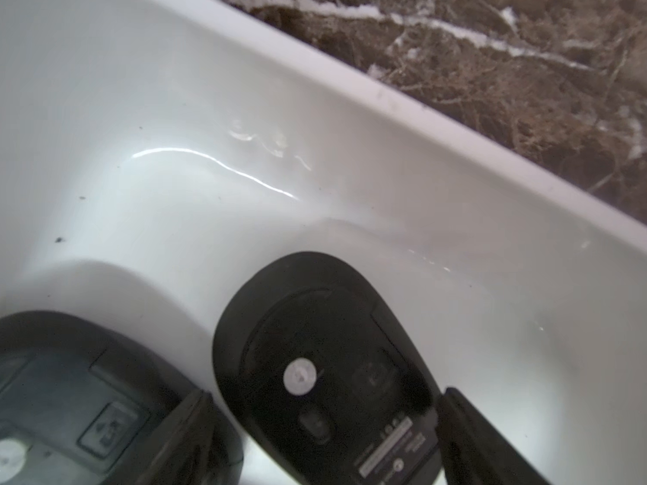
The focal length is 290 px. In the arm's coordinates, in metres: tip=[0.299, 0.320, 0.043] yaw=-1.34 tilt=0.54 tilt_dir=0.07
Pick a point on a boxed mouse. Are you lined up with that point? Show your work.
Boxed mouse: pixel (331, 376)
Where the gripper would land: (322, 407)
Offset right in the image ≈ 0.002 m
Offset up in the image ≈ 0.010 m
Image right, in the arm's axes = (cos(yaw), sin(yaw)) = (cos(-1.34), sin(-1.34)) = (0.229, -0.973)
Image up, in the arm's axes = (-sin(yaw), cos(yaw)) = (0.973, 0.229)
Move = offset right × image right + offset up × image up = 0.002 × (0.229, -0.973) + 0.010 × (0.973, 0.229) = (0.010, 0.000) m
Target = tip + move = (0.299, 0.320) + (0.010, 0.000) = (0.309, 0.320) m
Distance to move = √(0.010² + 0.000²) = 0.010 m
Lined up (within 0.02 m)? 0.010 < 0.02, so yes
